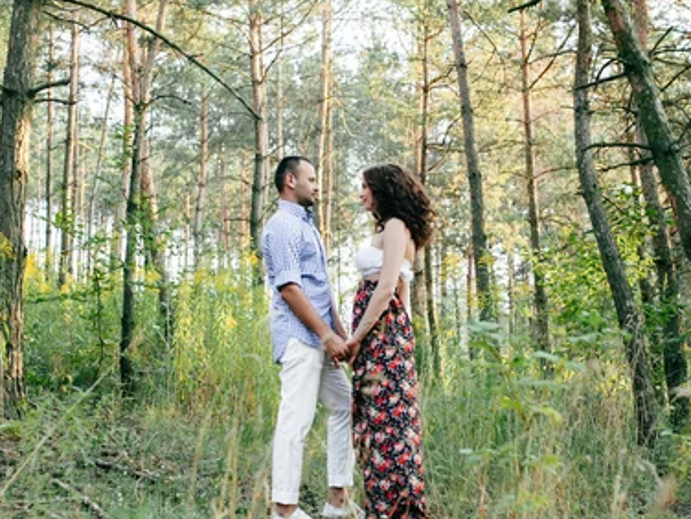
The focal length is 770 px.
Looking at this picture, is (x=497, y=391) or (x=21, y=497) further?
(x=497, y=391)

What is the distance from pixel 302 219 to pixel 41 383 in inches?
160

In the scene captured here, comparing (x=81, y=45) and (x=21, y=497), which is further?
(x=81, y=45)

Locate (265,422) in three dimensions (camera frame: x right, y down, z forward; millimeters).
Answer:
(-631, 1276, 6122)

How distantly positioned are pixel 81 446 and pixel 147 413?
1717 mm

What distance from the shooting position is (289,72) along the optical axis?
29.5m

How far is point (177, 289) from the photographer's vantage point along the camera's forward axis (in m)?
7.38

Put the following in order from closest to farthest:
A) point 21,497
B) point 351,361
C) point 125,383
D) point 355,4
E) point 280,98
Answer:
point 21,497 → point 351,361 → point 125,383 → point 355,4 → point 280,98

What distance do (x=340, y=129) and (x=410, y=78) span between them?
13.0 metres

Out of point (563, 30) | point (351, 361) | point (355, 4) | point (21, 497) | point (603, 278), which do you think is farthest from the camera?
point (355, 4)

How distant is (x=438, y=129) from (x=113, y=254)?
1765 centimetres

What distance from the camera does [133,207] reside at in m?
6.85

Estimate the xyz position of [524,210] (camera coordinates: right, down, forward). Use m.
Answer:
(6.32, -1.74, 27.71)

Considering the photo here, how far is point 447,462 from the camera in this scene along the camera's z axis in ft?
17.2

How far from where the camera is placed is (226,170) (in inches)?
1597

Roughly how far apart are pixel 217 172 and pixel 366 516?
33.8 m

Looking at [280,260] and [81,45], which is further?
[81,45]

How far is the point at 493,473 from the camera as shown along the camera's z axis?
200 inches

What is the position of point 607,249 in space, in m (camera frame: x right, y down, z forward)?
(2.13, -0.09, 6.44)

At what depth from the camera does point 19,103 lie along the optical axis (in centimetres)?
489

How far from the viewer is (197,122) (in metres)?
30.4

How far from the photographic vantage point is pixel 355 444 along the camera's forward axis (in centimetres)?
449

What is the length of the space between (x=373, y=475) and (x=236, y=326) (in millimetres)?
3372
